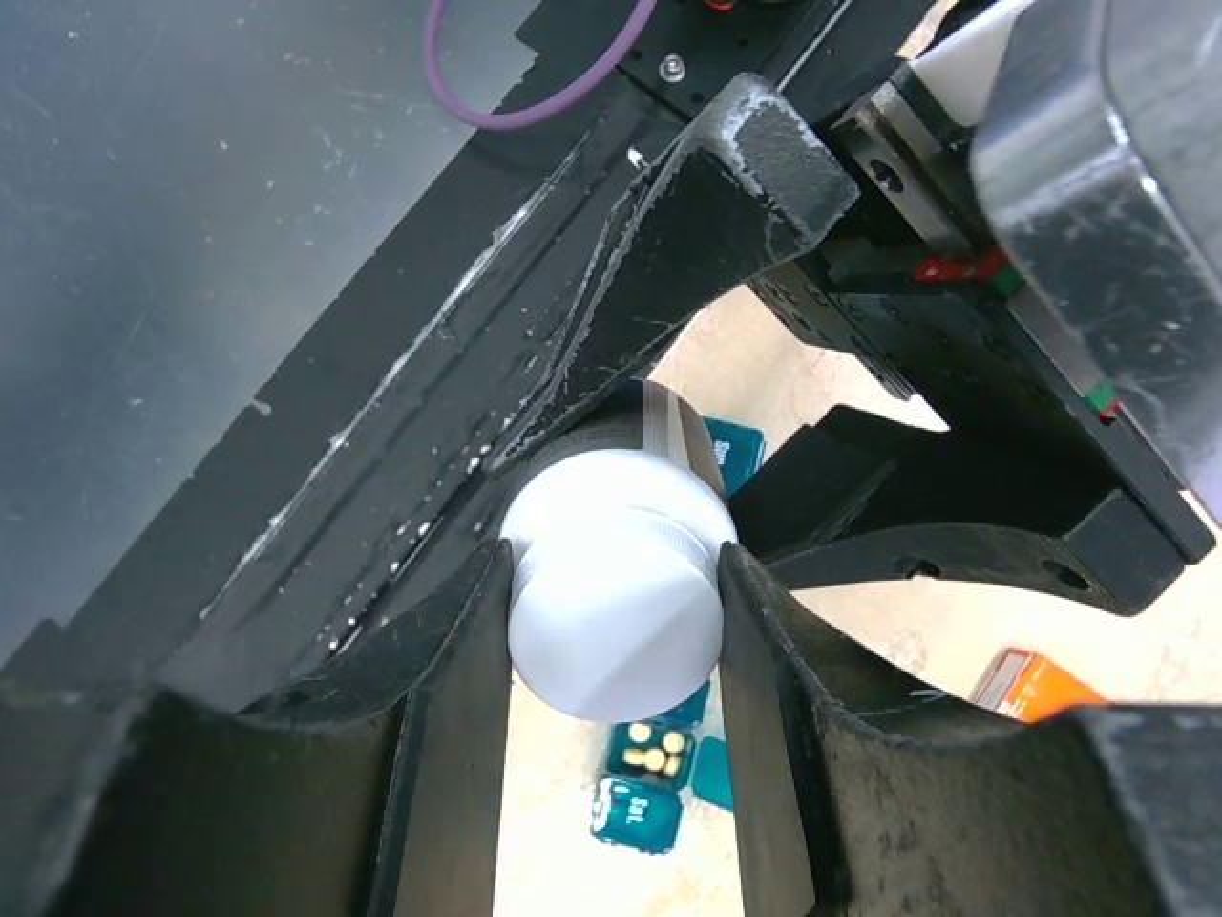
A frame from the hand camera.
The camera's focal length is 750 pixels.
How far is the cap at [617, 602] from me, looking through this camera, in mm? 127 millimetres
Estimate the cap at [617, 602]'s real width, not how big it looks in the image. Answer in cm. 2.9 centimetres
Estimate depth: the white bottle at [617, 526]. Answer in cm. 13.0 centimetres
